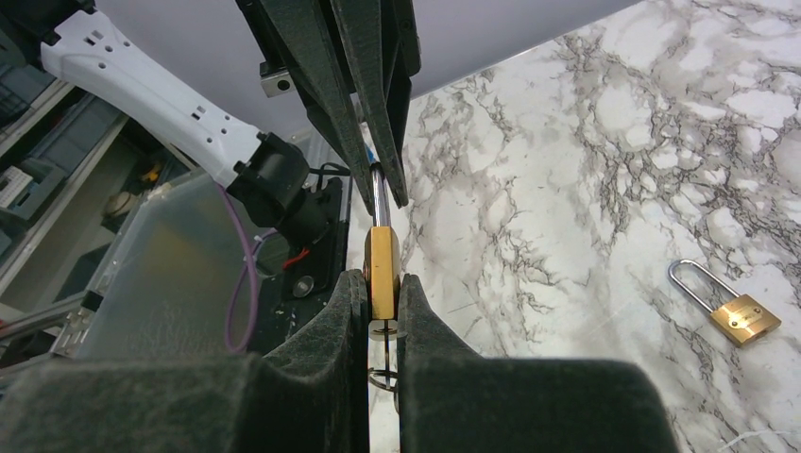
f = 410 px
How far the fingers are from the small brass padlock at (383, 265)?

Looks like 22 mm.

